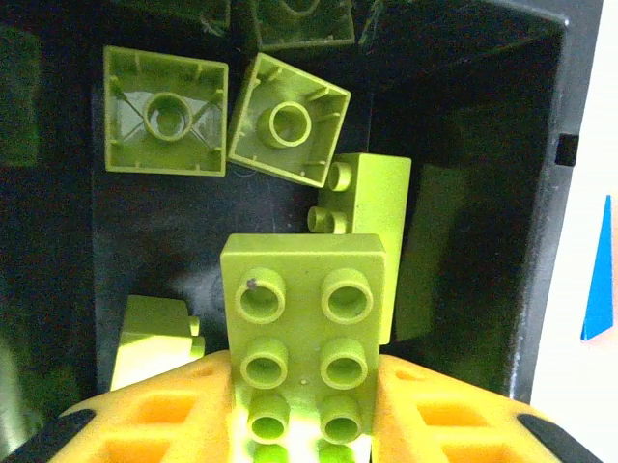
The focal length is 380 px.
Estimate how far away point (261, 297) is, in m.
0.07
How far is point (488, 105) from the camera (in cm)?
9.6
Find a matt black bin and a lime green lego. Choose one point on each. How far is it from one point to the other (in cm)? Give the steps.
Matt black bin: pixel (468, 89), depth: about 10.2 cm
Lime green lego: pixel (288, 115), depth: about 12.0 cm
Difference across the image: about 5.0 cm
Depth difference = 12.0 - 10.2 = 1.8 cm
Straight-line distance = sqrt(difference across the image^2 + depth difference^2) = sqrt(5.0^2 + 1.8^2) = 5.3 cm
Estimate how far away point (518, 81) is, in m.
0.09
